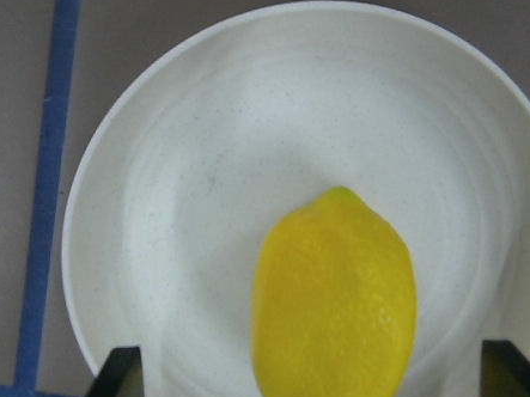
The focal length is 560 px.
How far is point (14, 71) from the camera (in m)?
0.227
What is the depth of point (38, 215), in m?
0.237
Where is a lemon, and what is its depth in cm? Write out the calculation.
Position in the image: (333, 310)
Endpoints: (252, 311), (416, 317)
Apparent span = √((416 - 252)² + (317 - 311)²) = 164 px
Physical span ≈ 5.8 cm
Depth = focal length × physical span / apparent span = 560 × 5.8 / 164 = 19.8 cm
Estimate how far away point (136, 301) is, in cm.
23.3
